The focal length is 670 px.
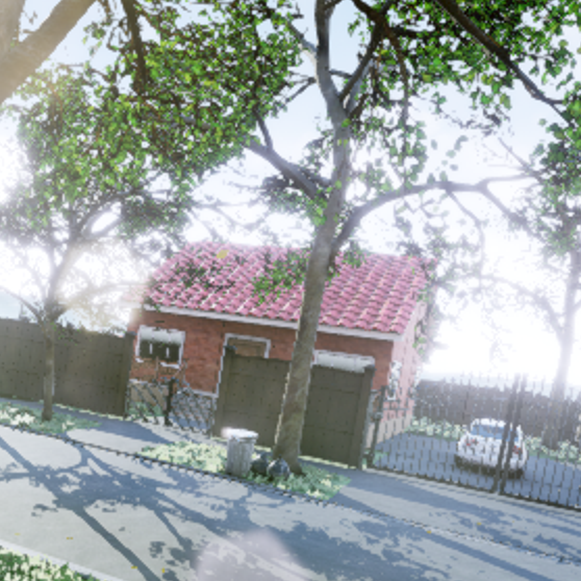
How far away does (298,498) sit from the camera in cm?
1292

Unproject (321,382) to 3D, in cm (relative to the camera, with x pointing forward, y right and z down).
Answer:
(1762, 74, 246)

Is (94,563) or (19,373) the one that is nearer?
(94,563)

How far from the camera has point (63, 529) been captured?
26.3ft

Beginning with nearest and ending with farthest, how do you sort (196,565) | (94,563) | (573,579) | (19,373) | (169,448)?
(94,563) < (196,565) < (573,579) < (169,448) < (19,373)

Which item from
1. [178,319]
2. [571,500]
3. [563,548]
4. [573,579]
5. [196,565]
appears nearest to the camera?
[196,565]

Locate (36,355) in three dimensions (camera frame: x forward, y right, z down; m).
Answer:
(20.20, -8.09, 2.03)

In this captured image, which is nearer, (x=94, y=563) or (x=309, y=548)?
(x=94, y=563)

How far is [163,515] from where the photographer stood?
9663mm

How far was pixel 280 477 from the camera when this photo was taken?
548 inches

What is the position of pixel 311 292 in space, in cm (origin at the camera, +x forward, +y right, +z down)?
(1539, 37, 15)

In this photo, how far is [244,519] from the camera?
10343mm

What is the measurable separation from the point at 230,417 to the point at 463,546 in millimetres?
8269

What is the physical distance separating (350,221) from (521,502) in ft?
25.1

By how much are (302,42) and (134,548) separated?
14814 millimetres

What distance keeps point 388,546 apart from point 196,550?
3494mm

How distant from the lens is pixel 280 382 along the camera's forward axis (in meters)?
17.9

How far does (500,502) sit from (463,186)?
24.8 feet

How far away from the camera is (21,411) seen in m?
17.5

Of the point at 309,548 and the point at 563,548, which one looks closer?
the point at 309,548

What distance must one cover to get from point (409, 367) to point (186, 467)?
1534 cm

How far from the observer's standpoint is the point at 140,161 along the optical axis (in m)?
10.8

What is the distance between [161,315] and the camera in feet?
83.1
